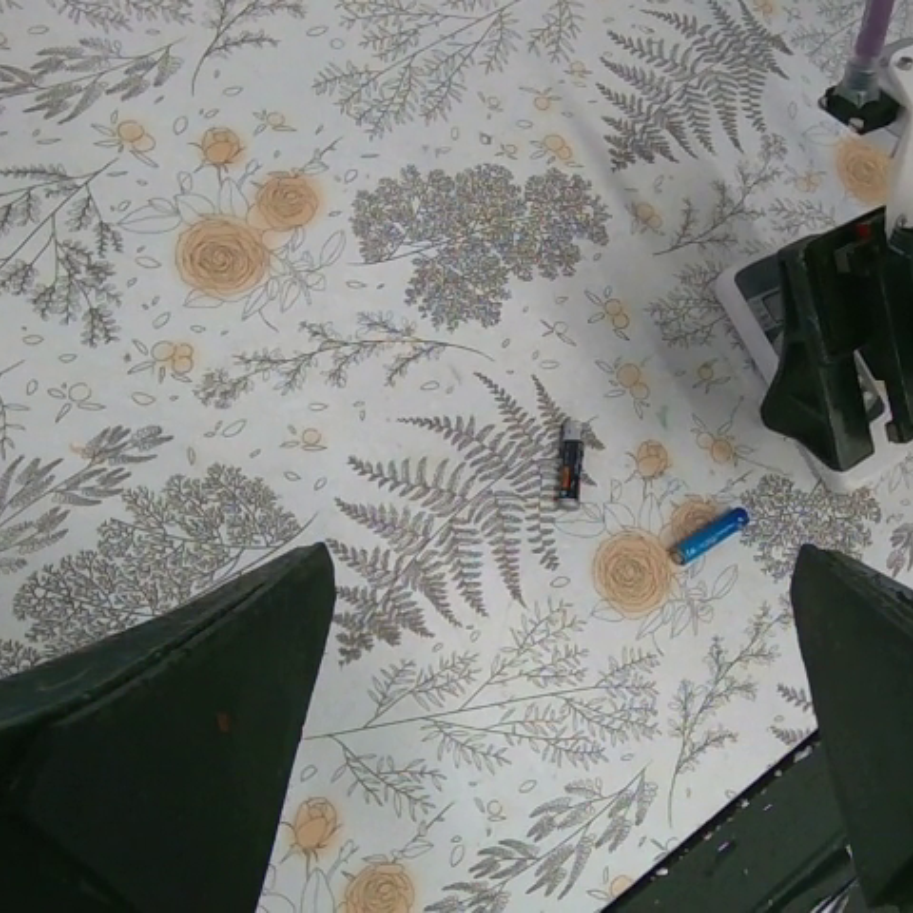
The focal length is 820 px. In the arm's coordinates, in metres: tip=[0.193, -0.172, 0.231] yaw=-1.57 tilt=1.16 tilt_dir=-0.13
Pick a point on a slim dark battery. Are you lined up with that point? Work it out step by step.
Slim dark battery: at (567, 493)
Where the gripper would land, going straight down: (419, 638)
Offset right in the picture ≈ 0.064 m
Offset up in the picture ≈ 0.067 m
Picture right, in the arm's axes = (cos(yaw), sin(yaw)) = (cos(-1.57), sin(-1.57)) = (0.001, -1.000)
Picture up, in the arm's axes = (-sin(yaw), cos(yaw)) = (1.000, 0.001)
Move = offset right × picture right + offset up × picture up = 0.064 × (0.001, -1.000) + 0.067 × (1.000, 0.001) = (0.067, -0.064) m
New position = tip + move = (0.193, -0.172) + (0.067, -0.064) = (0.260, -0.236) m
Length of the move = √(0.067² + (-0.064)²) = 0.093 m
Lined up (within 0.02 m)? 0.093 ≥ 0.02, so no
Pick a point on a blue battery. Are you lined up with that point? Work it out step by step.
Blue battery: at (735, 518)
Where the gripper would land, going straight down: (419, 638)
Offset right in the picture ≈ 0.149 m
Offset up in the picture ≈ 0.060 m
Picture right, in the arm's axes = (cos(yaw), sin(yaw)) = (cos(-1.57), sin(-1.57)) = (0.001, -1.000)
Picture up, in the arm's axes = (-sin(yaw), cos(yaw)) = (1.000, 0.001)
Move = offset right × picture right + offset up × picture up = 0.149 × (0.001, -1.000) + 0.060 × (1.000, 0.001) = (0.060, -0.149) m
New position = tip + move = (0.193, -0.172) + (0.060, -0.149) = (0.253, -0.321) m
Length of the move = √(0.060² + (-0.149)²) = 0.161 m
Lined up (within 0.02 m)? 0.161 ≥ 0.02, so no
